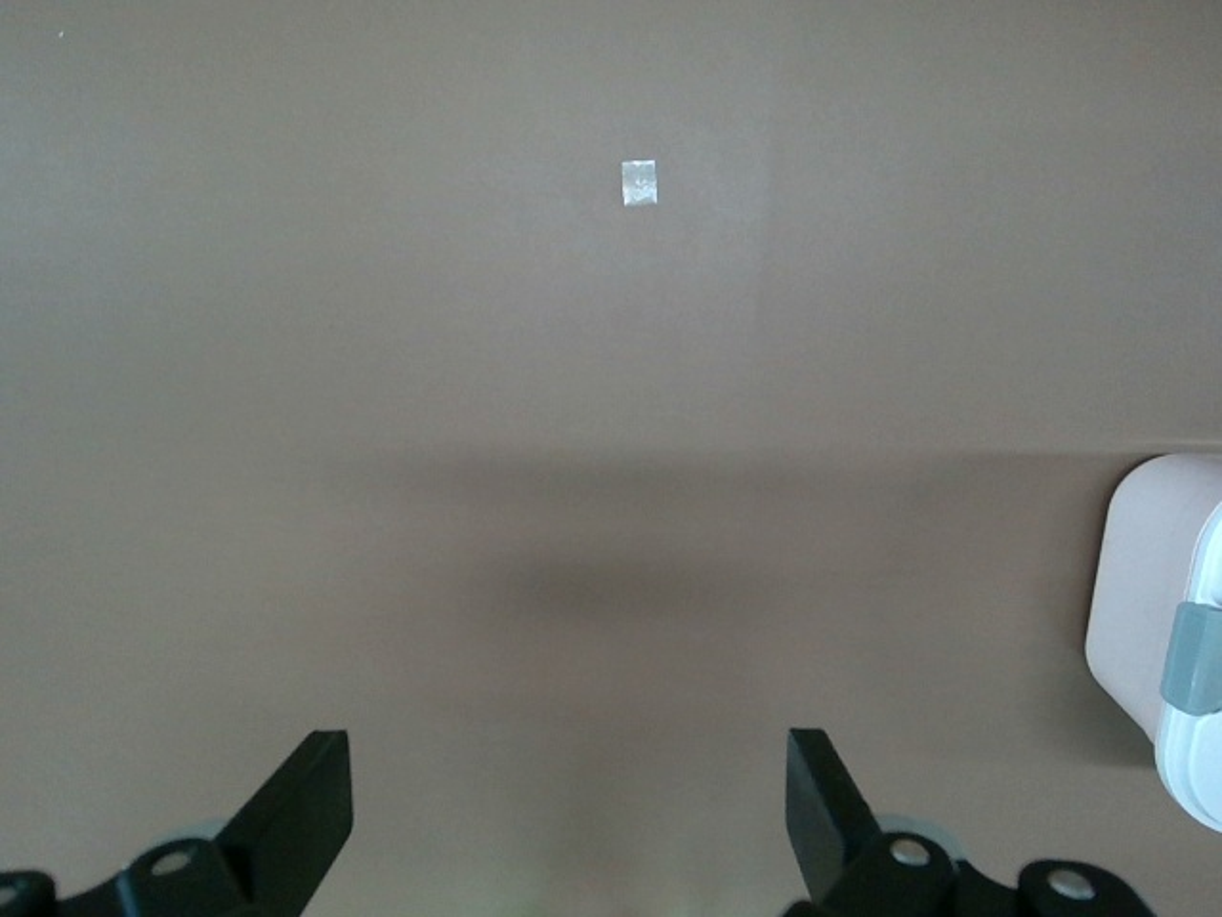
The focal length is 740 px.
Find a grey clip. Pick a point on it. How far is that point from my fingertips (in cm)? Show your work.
Where the fingertips would meet: at (570, 746), depth ≈ 16.4 cm
Grey clip: at (1194, 654), depth ≈ 41.6 cm
Forward = object depth - fingertip depth = 41.6 - 16.4 = 25.2 cm
Right of the fingertips ≈ 33.8 cm
Down from the fingertips ≈ 4.4 cm
Distance = √(forward² + right² + down²) = √(25.2² + 33.8² + 4.4²) = 42.4 cm
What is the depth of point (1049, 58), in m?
0.483
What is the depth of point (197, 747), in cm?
63.2
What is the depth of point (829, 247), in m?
0.516
